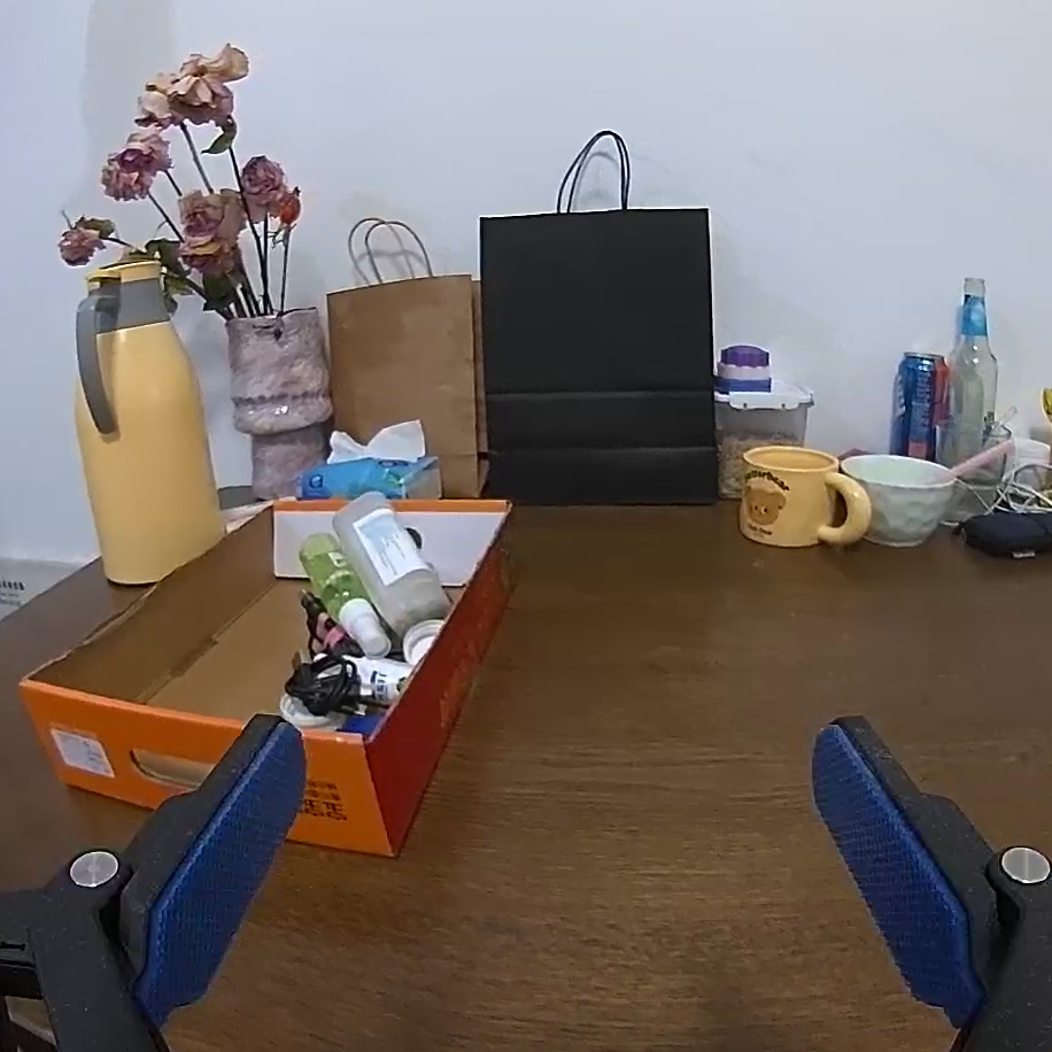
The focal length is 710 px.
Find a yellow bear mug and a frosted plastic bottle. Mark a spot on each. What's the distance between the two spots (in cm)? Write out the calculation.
Yellow bear mug: at (790, 487), depth ≈ 61.3 cm
Frosted plastic bottle: at (401, 586), depth ≈ 41.1 cm
Difference in the image plane ≈ 31.0 cm
Depth difference = 61.3 − 41.1 = 20.2 cm
Total distance = √(difference in the image plane² + depth difference²) = √(31.0² + 20.2²) = 37.0 cm
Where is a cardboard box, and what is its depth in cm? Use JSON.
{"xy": [140, 710], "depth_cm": 27.9}
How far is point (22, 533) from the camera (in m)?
1.05
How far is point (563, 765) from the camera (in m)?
0.36
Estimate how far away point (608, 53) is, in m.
0.71
